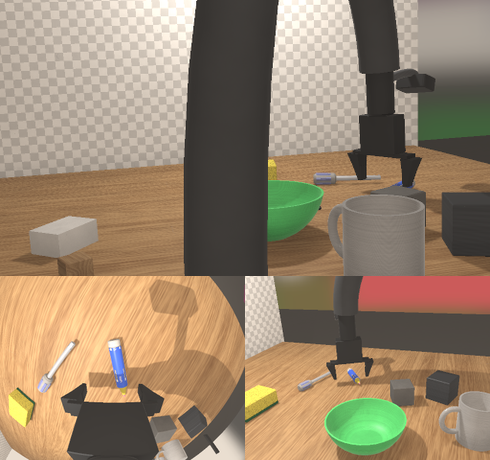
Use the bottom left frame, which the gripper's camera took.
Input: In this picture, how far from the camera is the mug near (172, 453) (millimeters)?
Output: 251 millimeters.
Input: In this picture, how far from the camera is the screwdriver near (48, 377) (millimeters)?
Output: 156 millimeters.
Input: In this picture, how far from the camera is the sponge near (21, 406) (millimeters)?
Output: 149 millimeters.
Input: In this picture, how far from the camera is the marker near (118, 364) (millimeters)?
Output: 155 millimeters.
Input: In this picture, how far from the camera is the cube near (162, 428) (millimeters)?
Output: 194 millimeters.
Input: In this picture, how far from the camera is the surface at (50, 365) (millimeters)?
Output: 163 millimeters.
